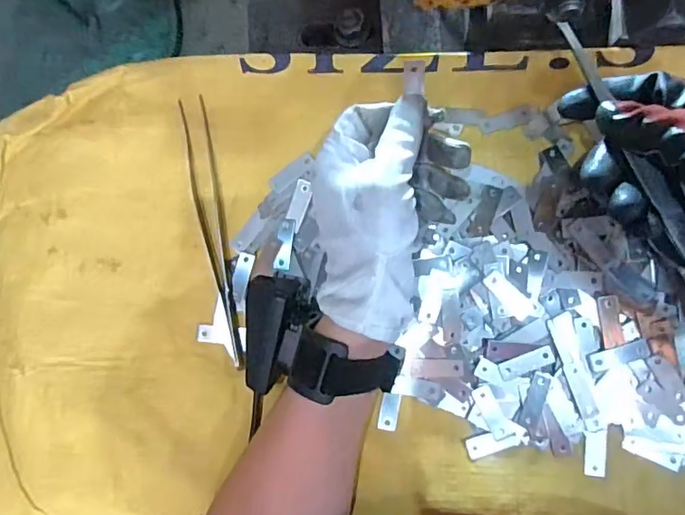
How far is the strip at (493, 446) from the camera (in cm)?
33.4
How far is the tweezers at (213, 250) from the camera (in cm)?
36.1
